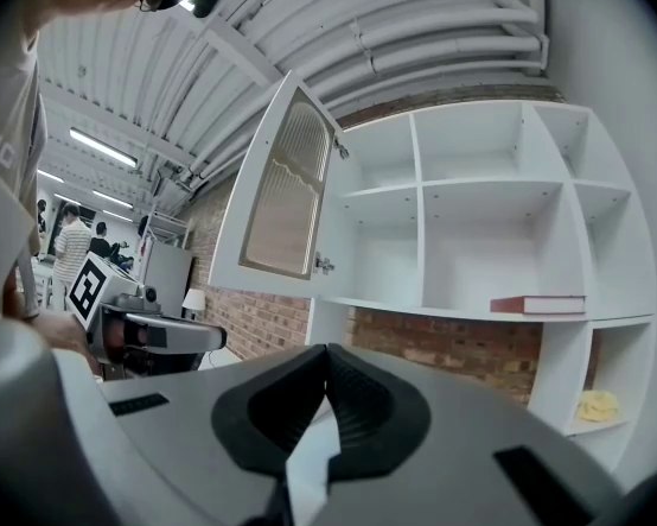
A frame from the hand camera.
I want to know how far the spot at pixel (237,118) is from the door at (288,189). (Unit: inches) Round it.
About 54 in.
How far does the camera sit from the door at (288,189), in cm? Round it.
I'd estimate 41 cm.
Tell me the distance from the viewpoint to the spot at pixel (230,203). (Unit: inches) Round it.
I'd estimate 12 in.
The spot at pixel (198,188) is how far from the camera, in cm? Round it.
It's 271 cm away.
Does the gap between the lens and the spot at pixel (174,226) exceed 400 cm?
No.
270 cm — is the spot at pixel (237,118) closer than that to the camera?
Yes.
